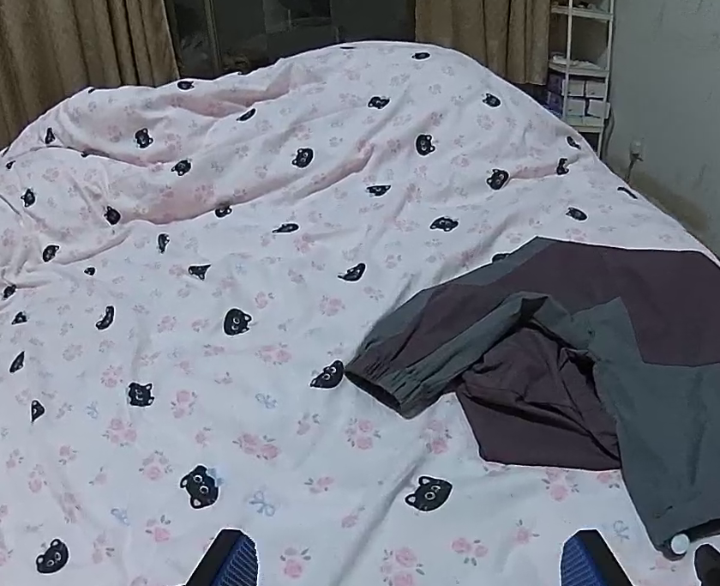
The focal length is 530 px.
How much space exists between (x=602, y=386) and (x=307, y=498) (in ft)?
0.757

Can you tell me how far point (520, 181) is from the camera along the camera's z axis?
2.264 ft

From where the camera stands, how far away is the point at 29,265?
0.698 meters

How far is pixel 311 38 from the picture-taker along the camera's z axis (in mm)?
1921

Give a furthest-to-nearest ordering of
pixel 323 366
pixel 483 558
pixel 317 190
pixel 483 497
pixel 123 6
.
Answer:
pixel 123 6, pixel 317 190, pixel 323 366, pixel 483 497, pixel 483 558

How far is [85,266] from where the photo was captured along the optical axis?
674 millimetres

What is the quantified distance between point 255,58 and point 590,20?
1.267 meters

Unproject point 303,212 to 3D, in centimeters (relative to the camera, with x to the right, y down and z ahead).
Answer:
(-7.4, -10.7, 68.6)

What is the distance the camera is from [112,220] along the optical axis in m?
0.728

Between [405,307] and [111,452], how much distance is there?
0.922 feet

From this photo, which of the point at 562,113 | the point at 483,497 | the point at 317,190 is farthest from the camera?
the point at 562,113

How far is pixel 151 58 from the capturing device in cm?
169.1

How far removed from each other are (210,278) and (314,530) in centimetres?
33.8

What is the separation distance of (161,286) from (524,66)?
1.760 meters

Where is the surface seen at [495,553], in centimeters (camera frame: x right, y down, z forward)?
(8.1, 15.5, 28.1)

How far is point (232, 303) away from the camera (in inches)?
20.76

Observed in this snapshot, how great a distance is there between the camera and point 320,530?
0.997ft

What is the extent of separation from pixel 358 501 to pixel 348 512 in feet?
0.035

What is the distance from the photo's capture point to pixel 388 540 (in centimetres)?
29.5

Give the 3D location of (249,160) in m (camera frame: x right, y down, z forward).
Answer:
(-0.158, -0.194, 0.733)

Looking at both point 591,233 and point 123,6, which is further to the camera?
point 123,6

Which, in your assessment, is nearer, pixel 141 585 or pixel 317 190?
pixel 141 585

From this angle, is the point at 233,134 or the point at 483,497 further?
the point at 233,134
